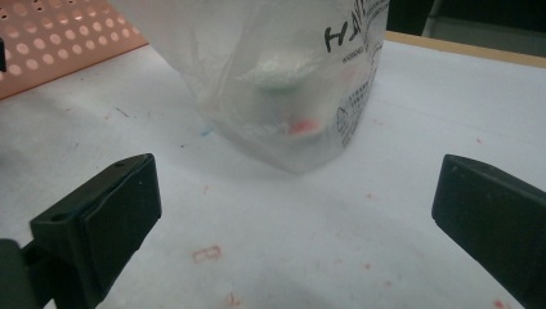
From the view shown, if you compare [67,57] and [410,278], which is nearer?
[410,278]

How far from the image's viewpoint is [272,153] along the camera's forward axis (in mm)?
193

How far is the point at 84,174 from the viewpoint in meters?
0.191

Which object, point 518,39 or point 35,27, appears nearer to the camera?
point 35,27

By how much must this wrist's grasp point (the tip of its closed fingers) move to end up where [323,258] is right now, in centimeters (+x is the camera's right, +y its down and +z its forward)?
(1.7, 4.5, 2.7)

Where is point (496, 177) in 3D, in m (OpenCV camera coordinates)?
(0.056, 0.006, 0.069)

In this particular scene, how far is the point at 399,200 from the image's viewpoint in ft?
0.533

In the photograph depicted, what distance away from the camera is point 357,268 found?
134mm

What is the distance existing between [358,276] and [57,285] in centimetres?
11.6

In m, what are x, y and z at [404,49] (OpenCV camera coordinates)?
(0.157, -0.125, 0.331)

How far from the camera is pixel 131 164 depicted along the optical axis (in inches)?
3.20

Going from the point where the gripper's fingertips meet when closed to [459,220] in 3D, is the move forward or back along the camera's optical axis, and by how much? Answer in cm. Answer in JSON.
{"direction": "back", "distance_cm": 3.4}

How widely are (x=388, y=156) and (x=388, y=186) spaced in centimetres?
2.7

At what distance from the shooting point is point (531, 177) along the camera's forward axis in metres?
0.172

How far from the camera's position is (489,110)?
0.230 m

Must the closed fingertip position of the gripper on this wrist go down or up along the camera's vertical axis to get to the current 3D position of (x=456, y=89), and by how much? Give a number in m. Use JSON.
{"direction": "up", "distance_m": 0.066}

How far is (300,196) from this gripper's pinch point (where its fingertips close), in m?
0.061

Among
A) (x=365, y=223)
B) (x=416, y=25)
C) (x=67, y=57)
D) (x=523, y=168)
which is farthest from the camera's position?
(x=416, y=25)

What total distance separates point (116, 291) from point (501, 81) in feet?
1.142

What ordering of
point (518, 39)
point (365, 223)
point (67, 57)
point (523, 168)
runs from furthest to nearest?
1. point (518, 39)
2. point (67, 57)
3. point (523, 168)
4. point (365, 223)

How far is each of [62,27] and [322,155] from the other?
29.2cm

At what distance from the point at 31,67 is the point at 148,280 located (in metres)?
0.267

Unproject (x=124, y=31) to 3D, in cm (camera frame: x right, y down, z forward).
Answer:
(-17.7, -14.7, 33.2)

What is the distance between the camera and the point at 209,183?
7.10 inches

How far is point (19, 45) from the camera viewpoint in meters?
0.260

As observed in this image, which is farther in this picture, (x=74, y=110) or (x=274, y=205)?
(x=74, y=110)

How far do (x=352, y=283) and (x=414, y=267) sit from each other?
0.031 metres
